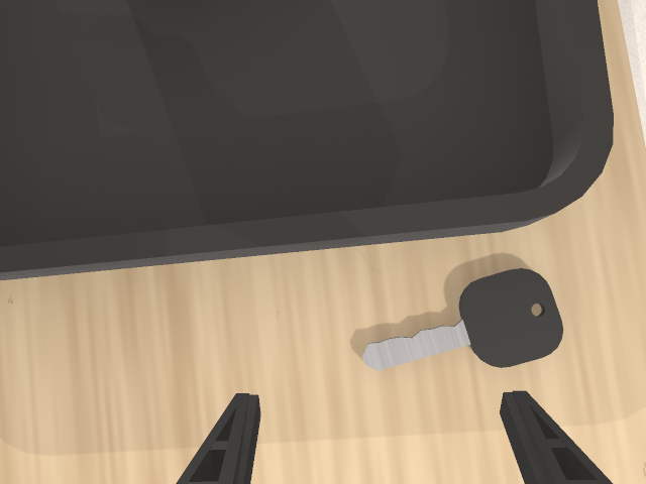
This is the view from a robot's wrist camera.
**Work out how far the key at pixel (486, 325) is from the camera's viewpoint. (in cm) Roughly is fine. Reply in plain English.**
The depth is 16 cm.

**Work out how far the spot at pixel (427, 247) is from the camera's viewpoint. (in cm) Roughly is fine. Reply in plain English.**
Looks like 17 cm.

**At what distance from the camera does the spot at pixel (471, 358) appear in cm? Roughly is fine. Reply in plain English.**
Close to 16 cm.

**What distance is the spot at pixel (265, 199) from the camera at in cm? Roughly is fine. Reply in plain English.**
About 17 cm from the camera.

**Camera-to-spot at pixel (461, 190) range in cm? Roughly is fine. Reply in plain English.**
It's roughly 17 cm from the lens.

